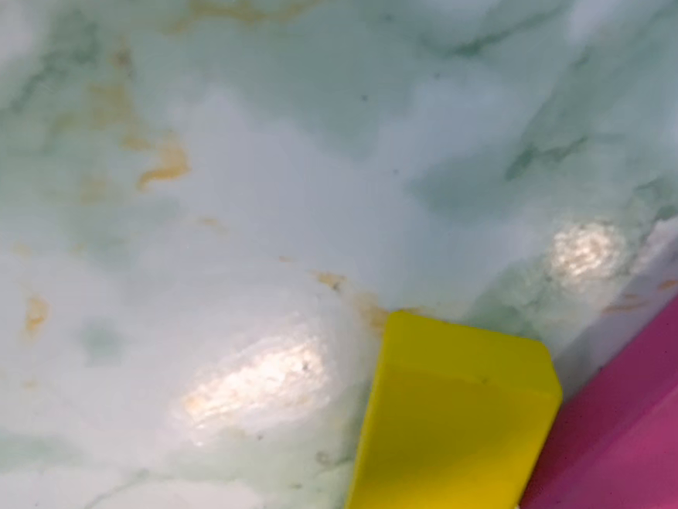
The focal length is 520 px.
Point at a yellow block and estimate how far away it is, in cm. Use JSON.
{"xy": [463, 404], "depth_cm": 8.5}
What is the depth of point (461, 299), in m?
0.093
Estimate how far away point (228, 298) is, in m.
0.092
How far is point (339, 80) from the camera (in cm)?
7.7
